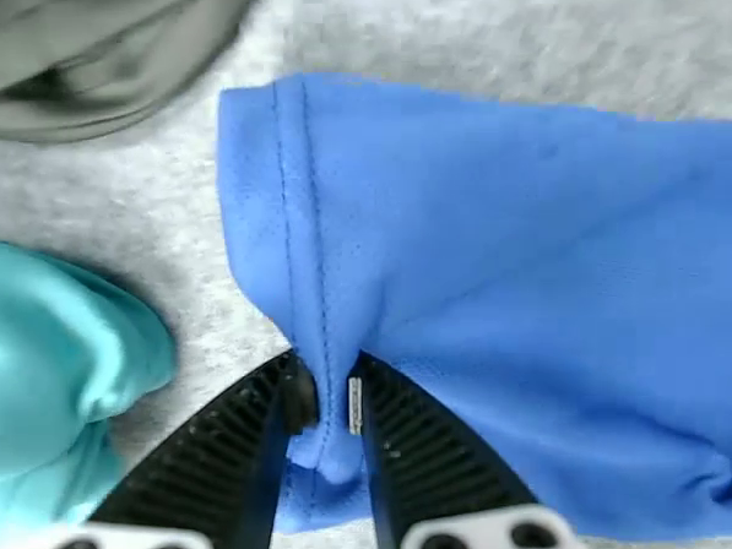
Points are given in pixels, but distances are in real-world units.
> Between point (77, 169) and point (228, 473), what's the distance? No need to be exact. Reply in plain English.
Point (77, 169) and point (228, 473) sit about 10 cm from each other.
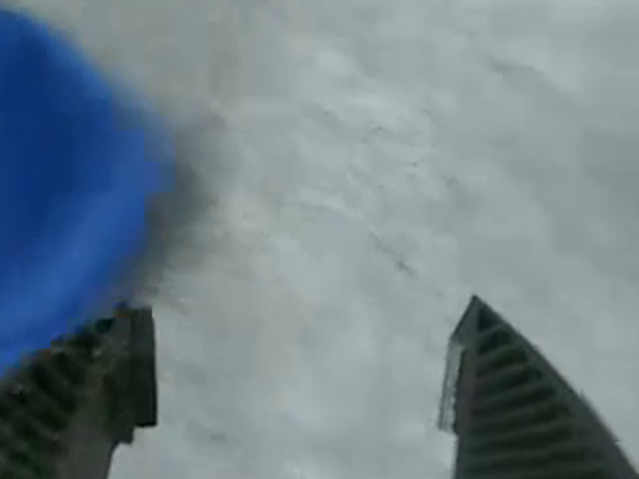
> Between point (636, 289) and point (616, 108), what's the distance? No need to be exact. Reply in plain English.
Point (636, 289) and point (616, 108) sit about 5 cm from each other.
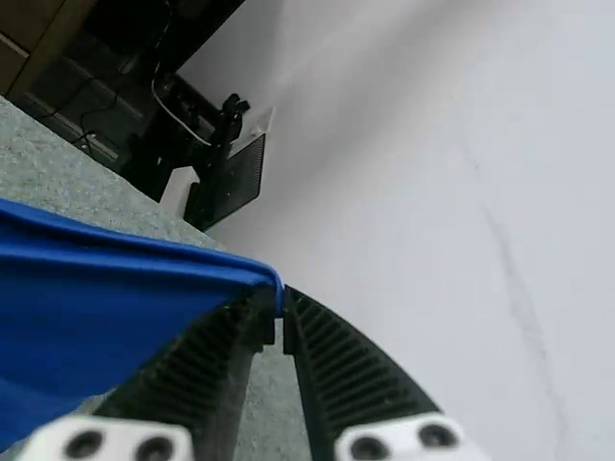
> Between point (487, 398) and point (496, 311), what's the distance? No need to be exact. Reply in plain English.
Point (487, 398) and point (496, 311) sit about 10 cm from each other.
